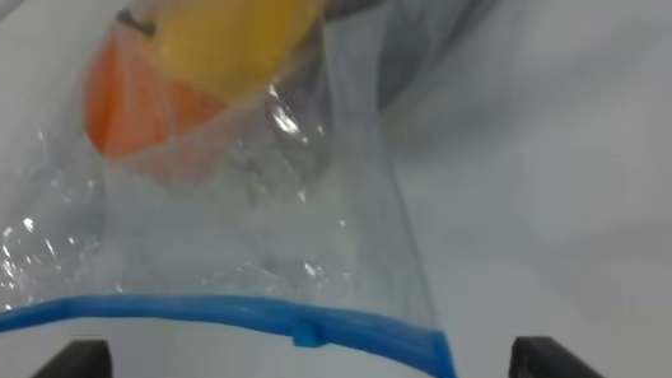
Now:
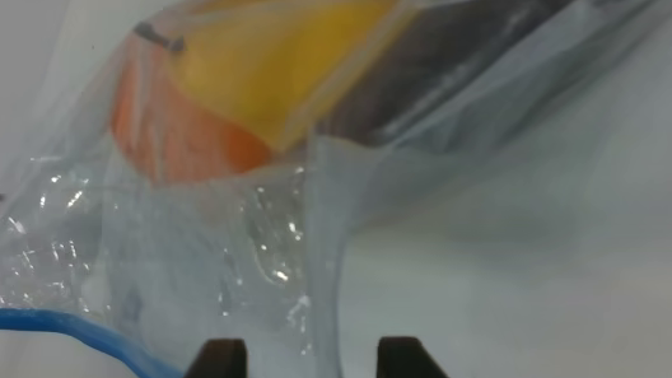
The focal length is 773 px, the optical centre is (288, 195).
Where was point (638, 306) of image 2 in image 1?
[571, 151]
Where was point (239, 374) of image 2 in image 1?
on the gripper
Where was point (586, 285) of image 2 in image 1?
[528, 150]
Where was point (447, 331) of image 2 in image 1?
[423, 224]
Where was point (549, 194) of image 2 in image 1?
[483, 90]
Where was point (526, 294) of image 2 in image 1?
[482, 173]
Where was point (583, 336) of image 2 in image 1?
[534, 189]
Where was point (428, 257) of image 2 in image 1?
[393, 171]
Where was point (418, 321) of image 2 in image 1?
[396, 225]
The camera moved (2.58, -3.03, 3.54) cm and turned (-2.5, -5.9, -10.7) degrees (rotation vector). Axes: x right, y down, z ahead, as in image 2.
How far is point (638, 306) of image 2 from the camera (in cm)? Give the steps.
Same point in image 1: (571, 151)
Lens distortion: small
Without the rotation = (571, 151) rotated by (2.5, 5.9, 10.7) degrees = (672, 178)
Shift in y = 178 - 306 = -128 px
Pixels from centre = 178 - 195 = -17 px
Depth = (focal length * move down - pixels from centre * move ahead) / shift = (773 * (-3.03) - (-17) * 3.54) / (-128) = (-2342.19 - (-60.18)) / (-128) = -2282.01 / (-128) = 17.8 cm
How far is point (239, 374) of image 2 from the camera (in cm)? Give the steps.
Same point in image 1: it moves with the camera, so can't triangulate
Estimated depth: about 10.4 cm
